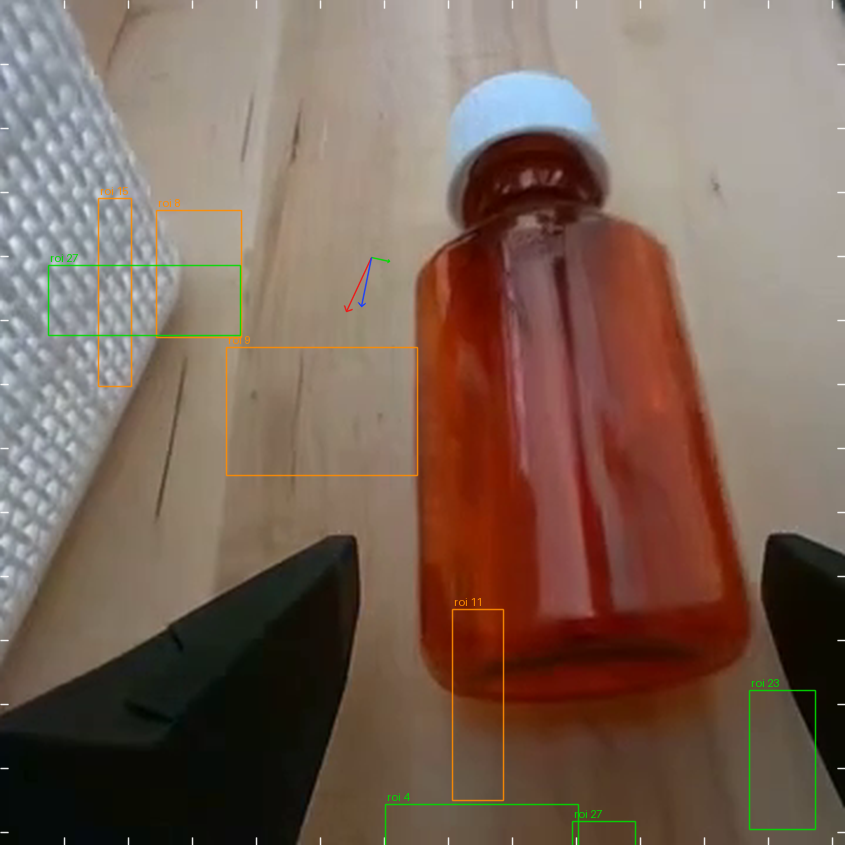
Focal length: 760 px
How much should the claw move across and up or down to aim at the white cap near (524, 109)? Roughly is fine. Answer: left by 1cm; up by 6cm
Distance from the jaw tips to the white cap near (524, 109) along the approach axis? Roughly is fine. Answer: about 4cm
